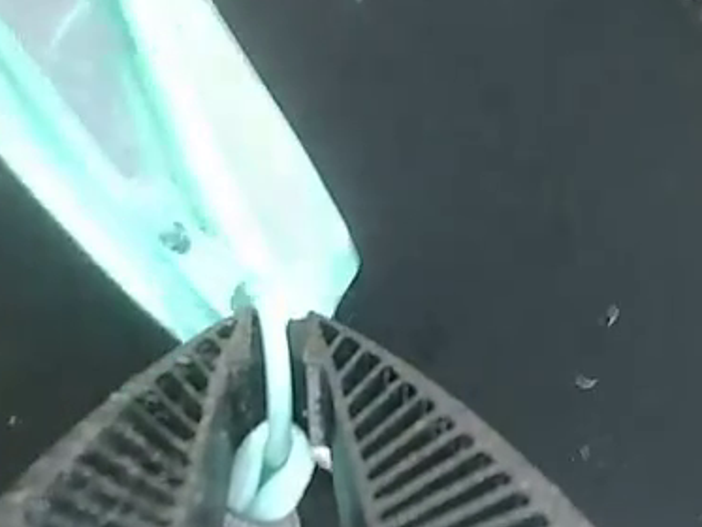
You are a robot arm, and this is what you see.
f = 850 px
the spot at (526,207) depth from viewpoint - 0.368 meters
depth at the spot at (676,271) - 0.390 meters
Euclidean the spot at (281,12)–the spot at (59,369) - 0.167 meters
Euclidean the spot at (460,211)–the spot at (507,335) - 0.055 meters
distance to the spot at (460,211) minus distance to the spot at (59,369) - 0.074 meters
